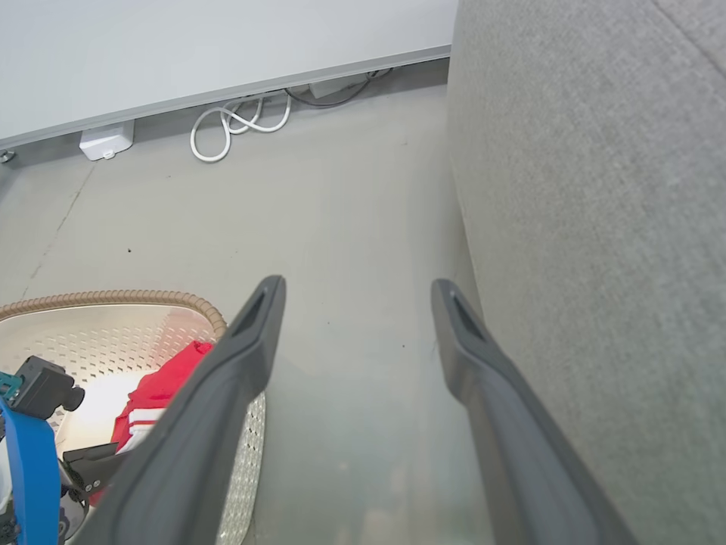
The surface at 192,441 and the surface at 697,225 are 5.3 in apart.
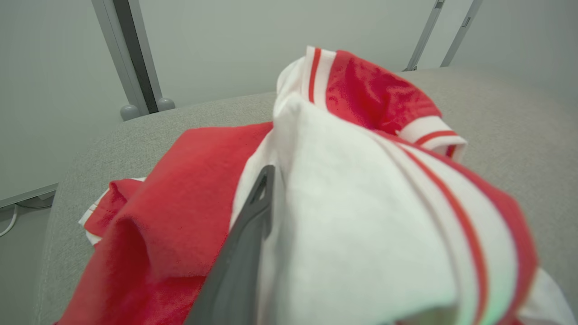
The surface at 72,110 and the surface at 57,173 are 7.0 in apart.
